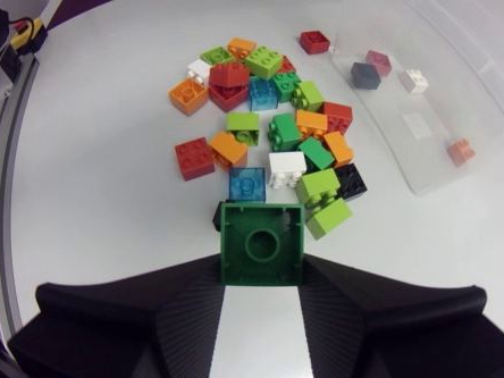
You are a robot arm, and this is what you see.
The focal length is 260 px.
1. For this image, determine the depth of the green brick.
Options: 0.048 m | 0.102 m | 0.033 m | 0.070 m
0.102 m
2. How wide is the green brick from the gripper's point of view?
Options: 0.032 m | 0.007 m | 0.067 m | 0.015 m
0.032 m
